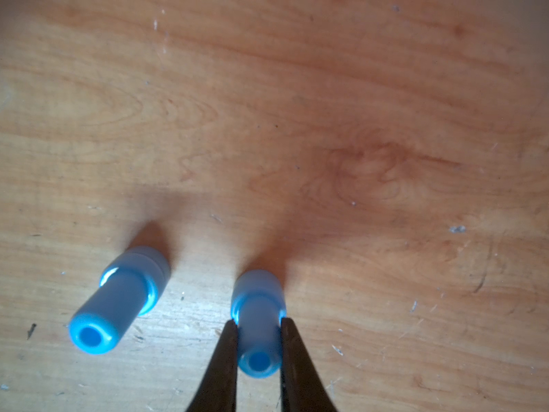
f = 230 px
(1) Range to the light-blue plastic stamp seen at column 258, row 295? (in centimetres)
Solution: 10.1
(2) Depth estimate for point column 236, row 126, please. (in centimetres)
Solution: 10.1
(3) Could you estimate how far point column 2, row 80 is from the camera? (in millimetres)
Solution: 89
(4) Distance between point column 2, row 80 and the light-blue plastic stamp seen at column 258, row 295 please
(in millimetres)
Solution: 138
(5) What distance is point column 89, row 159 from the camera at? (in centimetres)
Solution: 9.9
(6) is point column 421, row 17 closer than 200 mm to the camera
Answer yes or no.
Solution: Yes
